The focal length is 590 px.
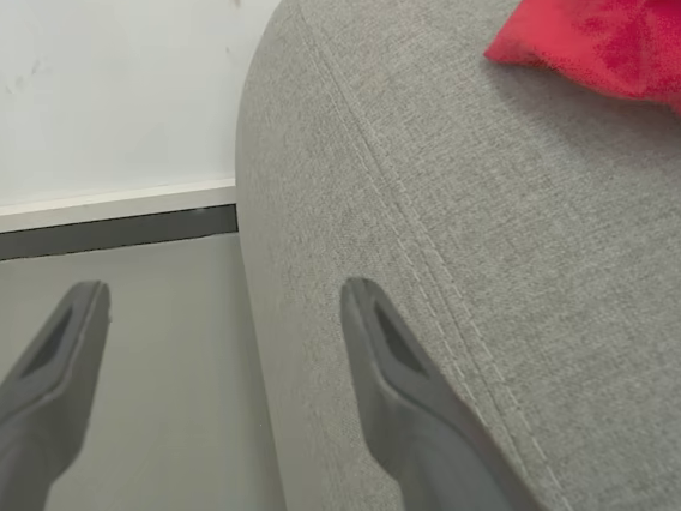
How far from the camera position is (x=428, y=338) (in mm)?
162

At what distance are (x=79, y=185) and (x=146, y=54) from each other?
0.509ft

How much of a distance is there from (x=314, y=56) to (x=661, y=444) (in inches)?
8.22

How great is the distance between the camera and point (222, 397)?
50.9 cm

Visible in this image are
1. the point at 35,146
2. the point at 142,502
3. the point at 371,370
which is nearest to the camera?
the point at 371,370

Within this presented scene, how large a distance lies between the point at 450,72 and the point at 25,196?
1.600ft

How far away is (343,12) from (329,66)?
0.04 metres

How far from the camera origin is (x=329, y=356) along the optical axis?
7.84 inches

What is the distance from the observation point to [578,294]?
148mm

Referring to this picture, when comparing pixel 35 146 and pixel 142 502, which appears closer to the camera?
pixel 142 502

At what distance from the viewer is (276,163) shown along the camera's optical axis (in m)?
0.28

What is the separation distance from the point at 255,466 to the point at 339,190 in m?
0.32

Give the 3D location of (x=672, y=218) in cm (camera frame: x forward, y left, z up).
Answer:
(15.4, -7.8, 0.9)

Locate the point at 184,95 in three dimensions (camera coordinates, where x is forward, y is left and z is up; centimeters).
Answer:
(52.1, 14.2, 14.6)

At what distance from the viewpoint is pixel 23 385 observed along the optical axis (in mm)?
78

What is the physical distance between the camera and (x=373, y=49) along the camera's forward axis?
247 mm

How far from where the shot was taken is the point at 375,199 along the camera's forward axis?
7.91 inches

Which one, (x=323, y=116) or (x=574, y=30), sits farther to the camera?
(x=323, y=116)

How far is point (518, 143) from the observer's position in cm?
18.4

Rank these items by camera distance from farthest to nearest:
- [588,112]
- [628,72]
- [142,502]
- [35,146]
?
[35,146] → [142,502] → [588,112] → [628,72]

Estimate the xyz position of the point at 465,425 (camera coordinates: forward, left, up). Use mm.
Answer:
(79, -16, -22)

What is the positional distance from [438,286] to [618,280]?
4.3 cm

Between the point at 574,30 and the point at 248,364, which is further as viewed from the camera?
the point at 248,364
